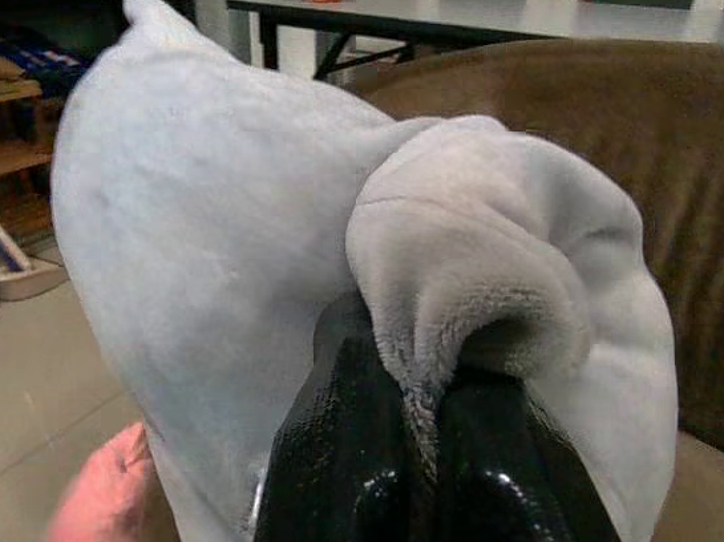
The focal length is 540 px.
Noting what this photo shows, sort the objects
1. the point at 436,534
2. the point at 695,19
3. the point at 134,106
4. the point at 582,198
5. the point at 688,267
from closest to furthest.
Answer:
the point at 436,534
the point at 582,198
the point at 134,106
the point at 688,267
the point at 695,19

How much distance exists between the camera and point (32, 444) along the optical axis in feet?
3.12

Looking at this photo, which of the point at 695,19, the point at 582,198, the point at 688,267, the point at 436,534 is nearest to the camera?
the point at 436,534

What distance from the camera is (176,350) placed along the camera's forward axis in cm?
10.5

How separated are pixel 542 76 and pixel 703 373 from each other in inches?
14.09

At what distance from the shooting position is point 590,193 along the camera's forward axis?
3.86 inches

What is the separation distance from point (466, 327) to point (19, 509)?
104.2 centimetres

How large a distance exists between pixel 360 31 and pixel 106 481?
2.435 feet

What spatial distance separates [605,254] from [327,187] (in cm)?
5.7

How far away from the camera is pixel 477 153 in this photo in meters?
0.09

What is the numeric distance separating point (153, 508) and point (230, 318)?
1.554 feet

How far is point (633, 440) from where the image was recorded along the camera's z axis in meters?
0.10

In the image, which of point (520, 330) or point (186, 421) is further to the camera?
point (186, 421)

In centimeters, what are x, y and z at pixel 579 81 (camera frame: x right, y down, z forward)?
(23.9, -20.7, 58.9)

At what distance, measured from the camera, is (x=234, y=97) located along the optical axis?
0.400 feet

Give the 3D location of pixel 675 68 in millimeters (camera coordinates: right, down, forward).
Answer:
(330, -213, 565)

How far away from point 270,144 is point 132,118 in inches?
1.90

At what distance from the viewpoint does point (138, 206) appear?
0.399 ft

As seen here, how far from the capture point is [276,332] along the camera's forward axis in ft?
0.33

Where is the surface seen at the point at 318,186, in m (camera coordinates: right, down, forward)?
(-0.009, -0.017, 0.106)

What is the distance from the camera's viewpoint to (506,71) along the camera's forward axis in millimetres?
613

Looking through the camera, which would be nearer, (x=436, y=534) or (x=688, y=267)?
(x=436, y=534)
